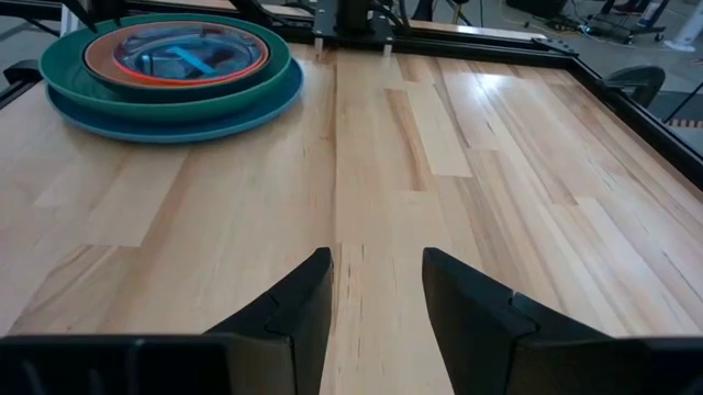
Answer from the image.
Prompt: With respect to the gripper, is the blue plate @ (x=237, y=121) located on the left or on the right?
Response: left

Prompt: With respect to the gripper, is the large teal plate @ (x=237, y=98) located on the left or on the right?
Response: left

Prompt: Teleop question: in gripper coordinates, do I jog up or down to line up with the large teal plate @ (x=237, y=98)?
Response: up

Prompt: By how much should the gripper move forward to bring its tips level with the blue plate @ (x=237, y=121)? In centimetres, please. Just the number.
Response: 26

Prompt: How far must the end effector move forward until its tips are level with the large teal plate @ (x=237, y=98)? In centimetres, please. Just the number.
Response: 26

